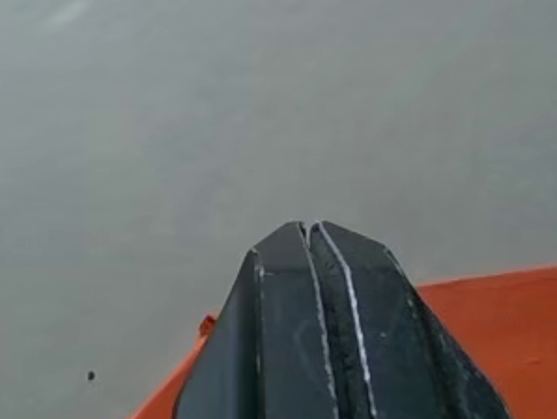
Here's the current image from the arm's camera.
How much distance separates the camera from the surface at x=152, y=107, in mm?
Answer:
I'd say 117 mm.
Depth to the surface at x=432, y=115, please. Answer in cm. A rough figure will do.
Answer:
Looks like 12 cm.
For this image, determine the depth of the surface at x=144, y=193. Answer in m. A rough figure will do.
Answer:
Close to 0.11 m.
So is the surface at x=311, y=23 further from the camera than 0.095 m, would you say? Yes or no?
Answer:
yes
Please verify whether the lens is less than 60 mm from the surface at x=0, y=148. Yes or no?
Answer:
no
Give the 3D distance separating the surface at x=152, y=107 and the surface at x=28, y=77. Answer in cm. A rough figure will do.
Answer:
The distance is about 2 cm.
